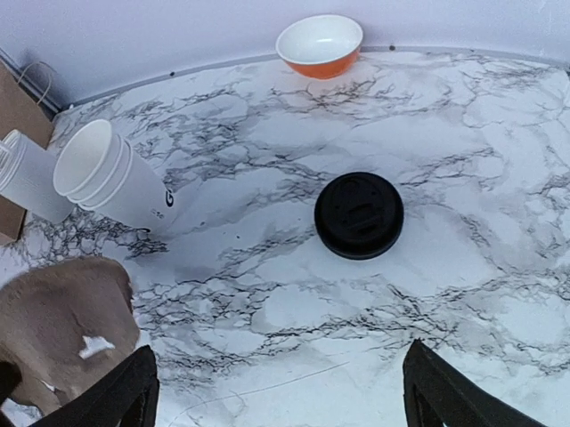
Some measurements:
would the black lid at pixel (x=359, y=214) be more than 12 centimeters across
no
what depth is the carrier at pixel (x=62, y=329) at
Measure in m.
0.116 meters
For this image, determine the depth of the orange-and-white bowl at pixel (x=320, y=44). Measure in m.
0.395 meters
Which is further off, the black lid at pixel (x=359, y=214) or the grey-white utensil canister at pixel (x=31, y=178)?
the grey-white utensil canister
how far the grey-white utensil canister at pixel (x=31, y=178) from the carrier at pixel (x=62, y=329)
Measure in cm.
39.2 centimeters
